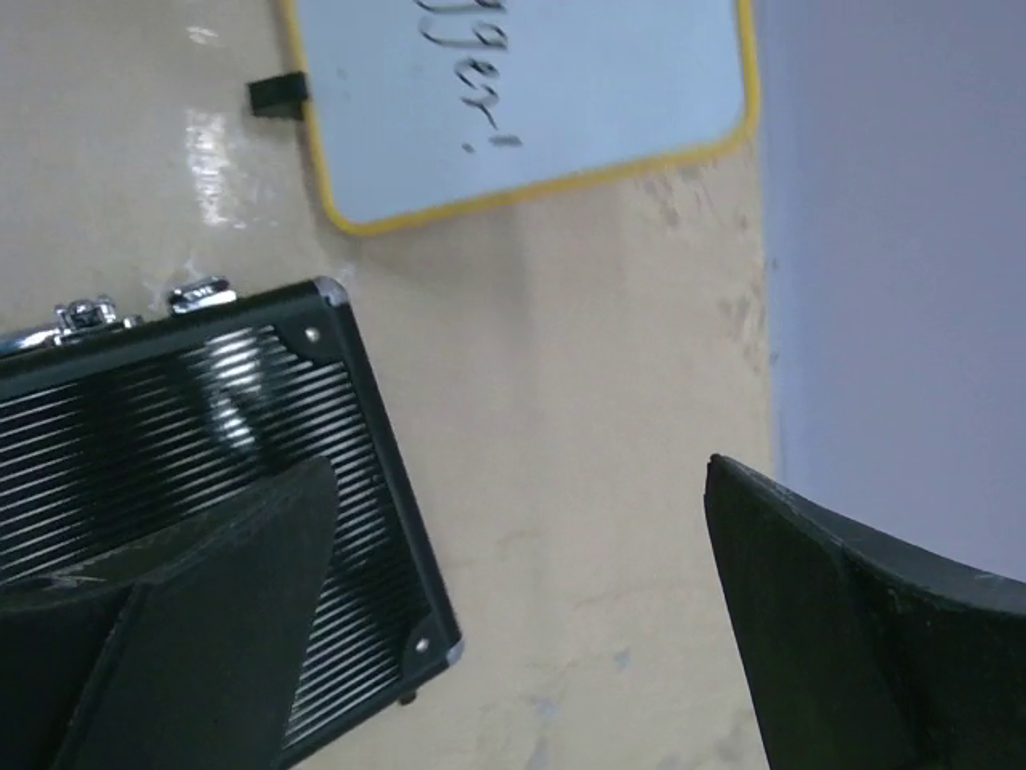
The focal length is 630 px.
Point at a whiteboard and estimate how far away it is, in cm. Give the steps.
Pixel: (446, 105)
Endpoints: (306, 116), (752, 116)
Apparent size = 752 - 306 = 446 px
Real size ≈ 21.2 cm
Depth = focal length · real size / apparent size = 630 · 21.2 / 446 = 29.9 cm
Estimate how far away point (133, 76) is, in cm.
29.2
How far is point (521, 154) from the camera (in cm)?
28.7
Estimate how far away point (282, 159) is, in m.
0.328
